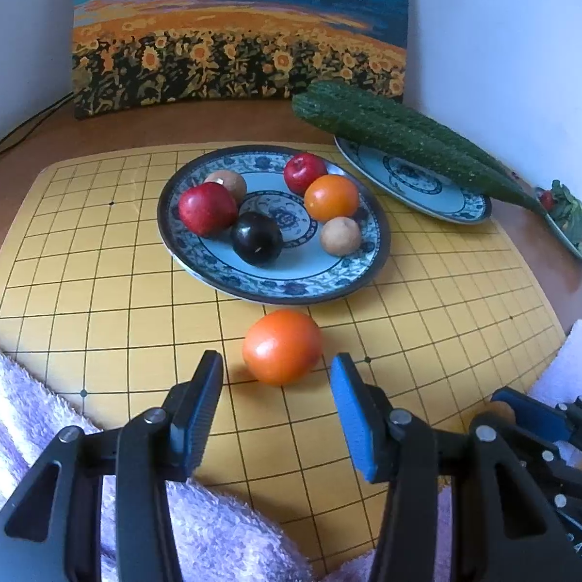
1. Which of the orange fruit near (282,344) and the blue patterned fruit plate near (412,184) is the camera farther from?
the blue patterned fruit plate
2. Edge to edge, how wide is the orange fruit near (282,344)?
roughly 3.3cm
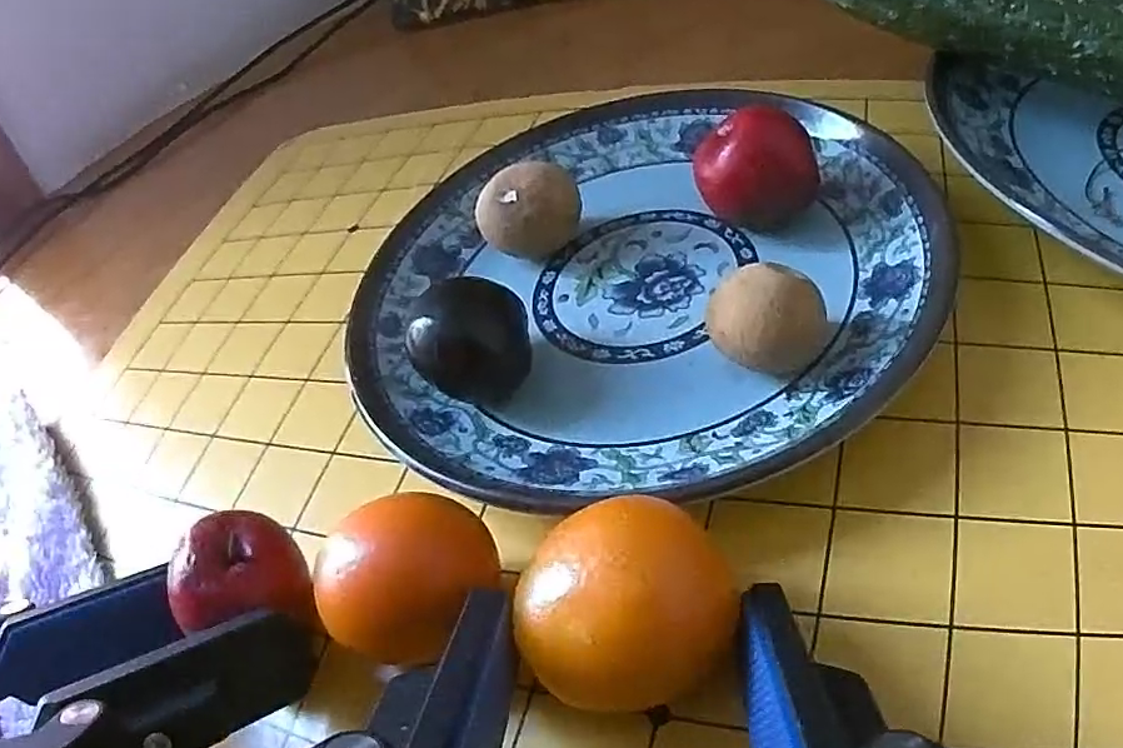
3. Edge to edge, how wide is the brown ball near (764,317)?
roughly 2.4cm
